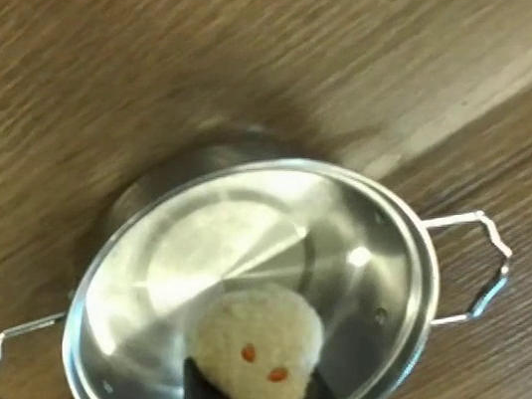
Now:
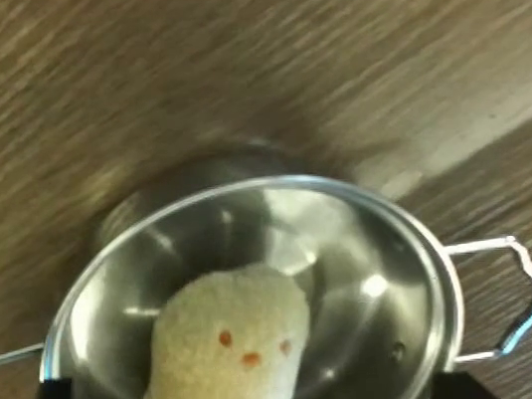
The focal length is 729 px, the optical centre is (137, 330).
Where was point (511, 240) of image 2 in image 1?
[480, 214]
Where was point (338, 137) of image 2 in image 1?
[326, 123]
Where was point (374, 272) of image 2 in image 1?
[359, 244]
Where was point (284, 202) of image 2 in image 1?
[279, 182]
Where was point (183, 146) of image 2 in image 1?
[188, 132]
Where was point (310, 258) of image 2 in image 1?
[301, 232]
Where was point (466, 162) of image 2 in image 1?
[441, 145]
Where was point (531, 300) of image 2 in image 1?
[498, 269]
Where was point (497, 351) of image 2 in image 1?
[468, 315]
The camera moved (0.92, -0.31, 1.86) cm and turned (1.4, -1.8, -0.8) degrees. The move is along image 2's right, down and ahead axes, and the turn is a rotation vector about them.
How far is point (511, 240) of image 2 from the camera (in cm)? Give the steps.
In image 1: (480, 214)
Lens distortion: small
Corrected for the turn = (480, 214) rotated by (-1.4, 1.8, 0.8) degrees = (509, 236)
Disparity in y = 236 - 240 = -4 px, too small to triangulate
Depth by eye ≈ 19.2 cm
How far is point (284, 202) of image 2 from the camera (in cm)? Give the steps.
In image 1: (279, 182)
Lens distortion: small
Corrected for the turn = (279, 182) rotated by (-1.4, 1.8, 0.8) degrees = (304, 202)
Disparity in x = 304 - 284 = 20 px
Pixels from centre = 304 - 137 = 167 px
Depth = (focal length * move right - pixels from centre * move ahead) / disparity = (729 * 0.92 - 167 * 1.86) / 20 = (670.68 - 310.62) / 20 = 360.06 / 20 = 18.0 cm
